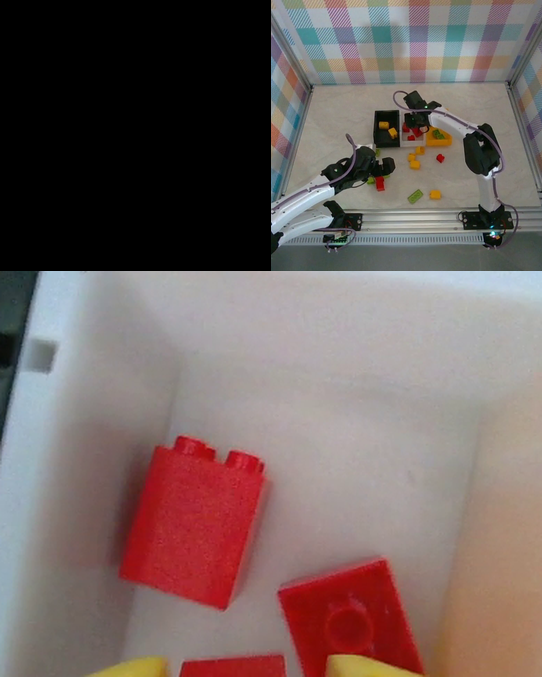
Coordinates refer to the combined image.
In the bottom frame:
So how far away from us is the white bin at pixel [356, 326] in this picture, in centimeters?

approximately 12.9 centimeters

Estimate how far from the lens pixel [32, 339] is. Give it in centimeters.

approximately 10.8 centimeters

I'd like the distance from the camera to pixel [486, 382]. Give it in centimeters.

approximately 14.8 centimeters

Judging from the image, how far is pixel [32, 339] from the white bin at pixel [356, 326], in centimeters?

approximately 7.2 centimeters

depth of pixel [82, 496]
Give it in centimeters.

approximately 12.4 centimeters

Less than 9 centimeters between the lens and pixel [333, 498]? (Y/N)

N

